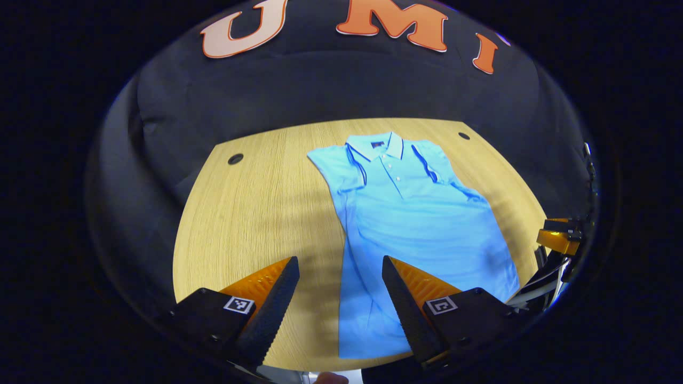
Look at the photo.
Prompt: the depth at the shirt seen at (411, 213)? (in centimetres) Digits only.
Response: 31.9

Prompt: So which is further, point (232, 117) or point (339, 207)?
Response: point (232, 117)

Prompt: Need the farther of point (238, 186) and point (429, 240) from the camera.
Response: point (238, 186)

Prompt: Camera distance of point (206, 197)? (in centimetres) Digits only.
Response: 36.3

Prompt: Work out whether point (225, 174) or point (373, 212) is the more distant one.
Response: point (225, 174)

